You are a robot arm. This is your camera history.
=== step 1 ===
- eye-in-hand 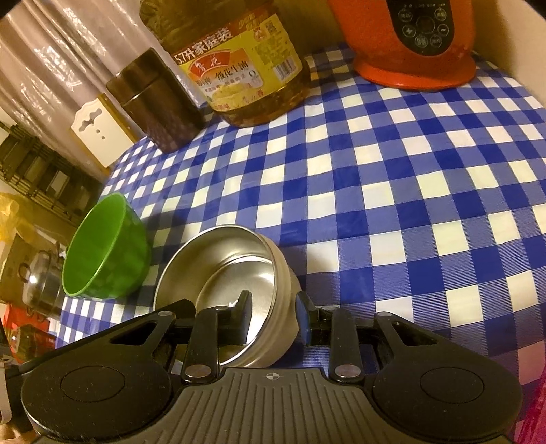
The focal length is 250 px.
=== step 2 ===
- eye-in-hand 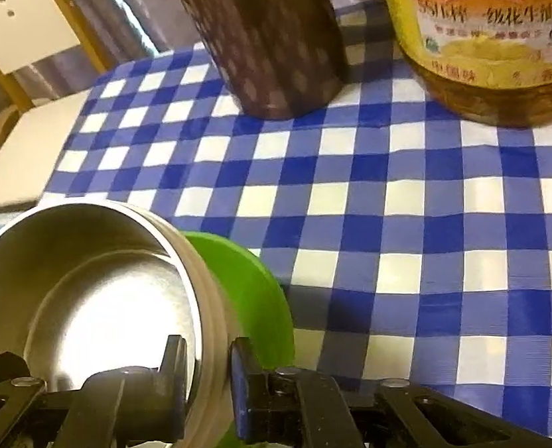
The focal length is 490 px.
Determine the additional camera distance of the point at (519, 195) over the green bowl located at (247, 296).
Approx. 0.054 meters
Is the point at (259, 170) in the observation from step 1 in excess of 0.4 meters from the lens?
No
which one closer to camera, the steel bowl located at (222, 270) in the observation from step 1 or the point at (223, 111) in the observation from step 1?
The steel bowl located at (222, 270) in the observation from step 1
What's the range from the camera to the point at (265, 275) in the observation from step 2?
Approx. 0.235 meters
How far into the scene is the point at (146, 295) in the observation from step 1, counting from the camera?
Approx. 0.280 meters
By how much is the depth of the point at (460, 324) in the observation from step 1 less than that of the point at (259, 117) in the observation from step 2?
0.287 meters
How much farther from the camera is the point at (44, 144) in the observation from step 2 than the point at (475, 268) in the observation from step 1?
1.045 meters
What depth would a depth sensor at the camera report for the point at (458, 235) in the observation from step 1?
Approx. 0.163 meters
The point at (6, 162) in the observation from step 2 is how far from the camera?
Approx. 1.210 meters
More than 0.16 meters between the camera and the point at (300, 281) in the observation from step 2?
Yes
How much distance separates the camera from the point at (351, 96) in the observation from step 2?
Approx. 0.403 meters
